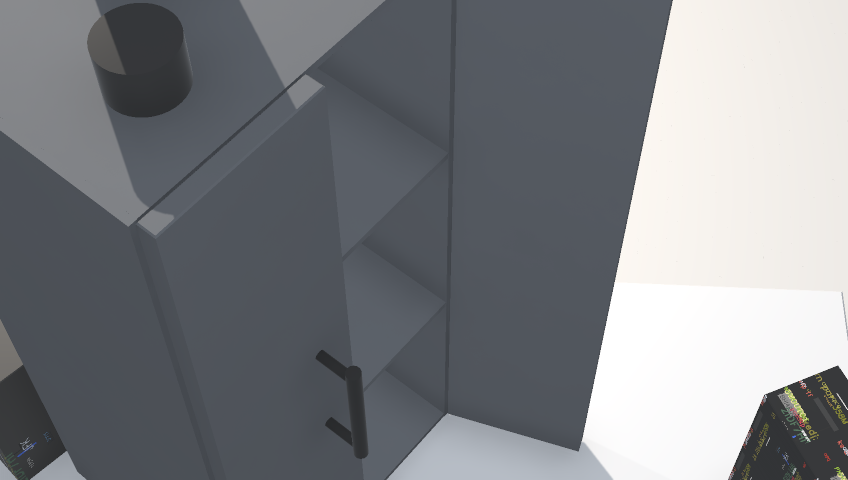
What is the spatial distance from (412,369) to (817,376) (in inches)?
14.30

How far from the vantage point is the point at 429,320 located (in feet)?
3.60

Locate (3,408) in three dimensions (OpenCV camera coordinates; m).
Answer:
(-0.343, 0.138, 1.138)

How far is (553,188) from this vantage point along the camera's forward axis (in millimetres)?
942

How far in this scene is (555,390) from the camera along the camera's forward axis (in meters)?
1.17

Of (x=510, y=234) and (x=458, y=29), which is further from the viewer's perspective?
(x=510, y=234)

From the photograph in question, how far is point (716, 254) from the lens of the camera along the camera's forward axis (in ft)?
6.99

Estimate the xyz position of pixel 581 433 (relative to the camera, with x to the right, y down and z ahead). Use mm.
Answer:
(138, 169, 1219)

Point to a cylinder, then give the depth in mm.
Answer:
(140, 59), 690 mm

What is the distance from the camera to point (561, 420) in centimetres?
121.1

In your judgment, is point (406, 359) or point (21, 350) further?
point (406, 359)

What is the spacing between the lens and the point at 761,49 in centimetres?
236.1

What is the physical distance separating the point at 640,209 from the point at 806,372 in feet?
2.95

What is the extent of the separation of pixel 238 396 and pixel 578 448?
0.48 m

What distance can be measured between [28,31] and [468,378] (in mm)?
570

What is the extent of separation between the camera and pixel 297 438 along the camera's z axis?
96.6 centimetres

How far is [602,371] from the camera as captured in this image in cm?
129.7

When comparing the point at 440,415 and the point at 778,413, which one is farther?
the point at 440,415
